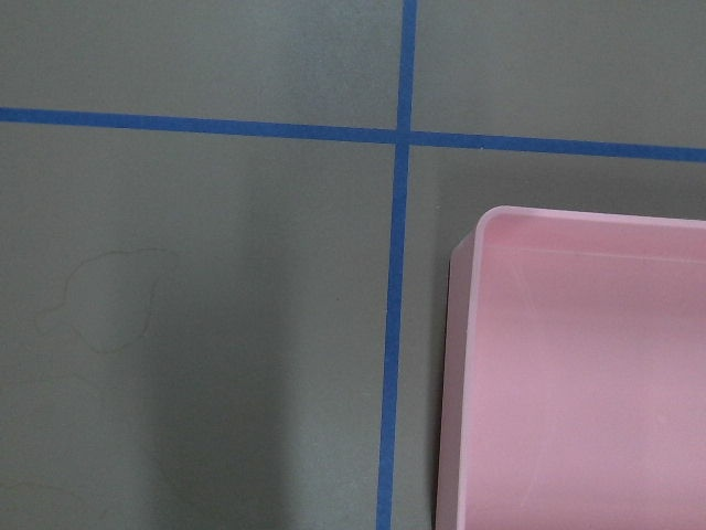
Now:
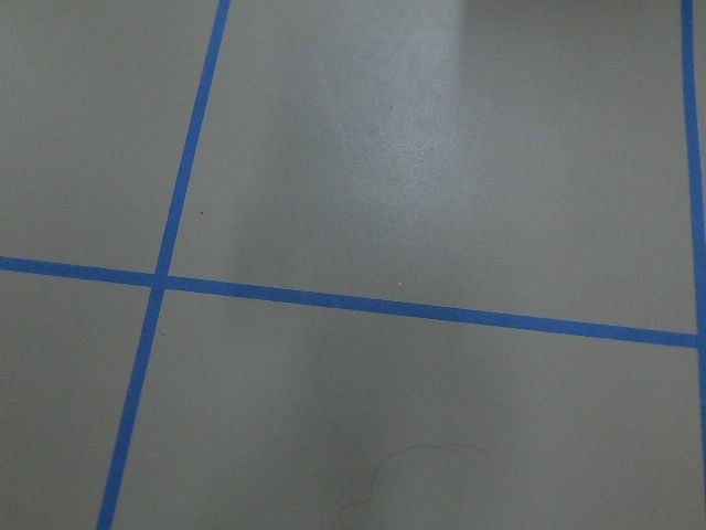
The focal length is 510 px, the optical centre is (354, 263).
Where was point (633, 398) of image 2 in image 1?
[326, 195]
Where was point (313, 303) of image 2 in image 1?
[3, 119]
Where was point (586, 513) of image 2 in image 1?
[274, 303]
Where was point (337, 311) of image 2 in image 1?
[27, 127]
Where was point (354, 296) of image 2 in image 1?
[45, 110]
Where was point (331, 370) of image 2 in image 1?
[24, 186]
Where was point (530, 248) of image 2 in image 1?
[228, 49]
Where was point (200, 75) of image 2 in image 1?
out of view
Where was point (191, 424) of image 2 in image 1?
out of view
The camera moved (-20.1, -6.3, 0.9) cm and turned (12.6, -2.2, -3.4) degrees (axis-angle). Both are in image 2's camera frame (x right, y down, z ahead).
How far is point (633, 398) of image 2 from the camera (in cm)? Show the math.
In image 1: (326, 195)
Lens distortion: small
With the camera's turn undone = (326, 195) rotated by (-12.6, 2.2, 3.4) degrees = (346, 307)
Parallax in x = 346 - 633 = -287 px
Pixels from centre = 346 - 354 = -8 px
Depth = (focal length · move right - pixels from centre · move ahead) / parallax = (510 · (-20.1) - (-8) · 0.9) / (-287) = (-10251 - (-7.2)) / (-287) = -10243.8 / (-287) = 35.7 cm
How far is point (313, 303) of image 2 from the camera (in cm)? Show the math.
In image 1: (3, 119)
Lens distortion: small
With the camera's turn undone = (3, 119) rotated by (-12.6, 2.2, 3.4) degrees = (49, 218)
Parallax in x = 49 - 313 = -264 px
Pixels from centre = 49 - 354 = -305 px
Depth = (focal length · move right - pixels from centre · move ahead) / parallax = (510 · (-20.1) - (-305) · 0.9) / (-264) = (-10251 - (-274.5)) / (-264) = -9976.5 / (-264) = 37.8 cm
